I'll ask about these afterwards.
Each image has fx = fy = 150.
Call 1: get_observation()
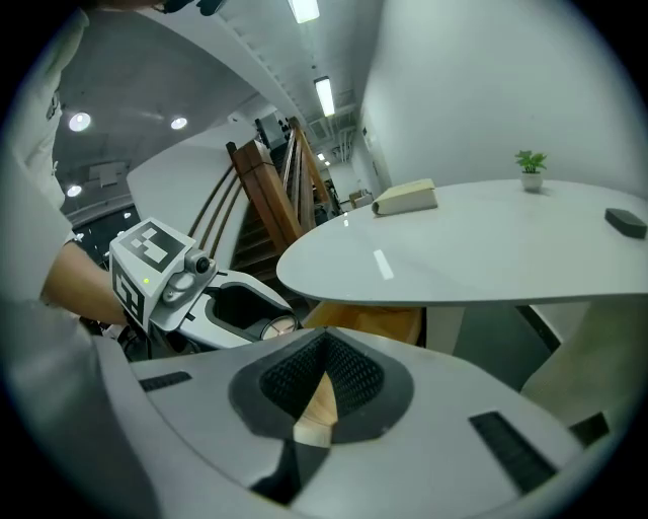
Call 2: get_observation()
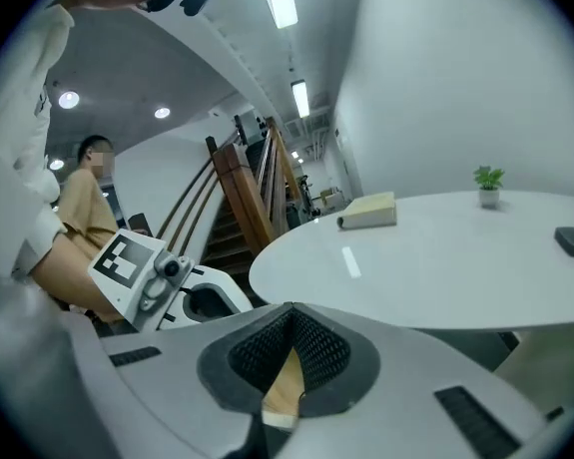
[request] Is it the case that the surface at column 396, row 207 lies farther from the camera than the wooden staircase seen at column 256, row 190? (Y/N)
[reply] N
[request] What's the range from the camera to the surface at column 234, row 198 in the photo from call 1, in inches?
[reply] The camera is 96.9 inches from the surface at column 234, row 198 in the photo from call 1.
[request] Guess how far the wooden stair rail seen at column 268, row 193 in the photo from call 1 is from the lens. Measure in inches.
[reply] The depth is 32.2 inches.
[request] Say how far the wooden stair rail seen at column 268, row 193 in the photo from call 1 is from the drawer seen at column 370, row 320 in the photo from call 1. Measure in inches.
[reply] They're about 32.4 inches apart.
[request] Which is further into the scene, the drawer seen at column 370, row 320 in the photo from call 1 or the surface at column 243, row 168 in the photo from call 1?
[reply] The surface at column 243, row 168 in the photo from call 1.
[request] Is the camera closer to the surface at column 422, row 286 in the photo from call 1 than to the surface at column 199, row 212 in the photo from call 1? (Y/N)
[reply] Y
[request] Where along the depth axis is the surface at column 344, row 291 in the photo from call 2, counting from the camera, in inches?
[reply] 8.3 inches, roughly.
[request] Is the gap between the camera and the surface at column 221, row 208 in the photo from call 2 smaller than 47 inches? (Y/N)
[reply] N
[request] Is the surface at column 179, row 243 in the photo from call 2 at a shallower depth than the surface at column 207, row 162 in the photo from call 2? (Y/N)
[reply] Y
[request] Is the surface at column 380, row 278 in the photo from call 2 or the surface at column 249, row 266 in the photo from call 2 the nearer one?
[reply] The surface at column 380, row 278 in the photo from call 2 is nearer the lens.
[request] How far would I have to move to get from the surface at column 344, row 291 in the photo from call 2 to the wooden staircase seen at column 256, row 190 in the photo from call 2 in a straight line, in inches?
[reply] Straight line: 36.0 inches.
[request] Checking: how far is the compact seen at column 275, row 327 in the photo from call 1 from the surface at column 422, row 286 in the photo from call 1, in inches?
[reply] My estimate is 6.4 inches.
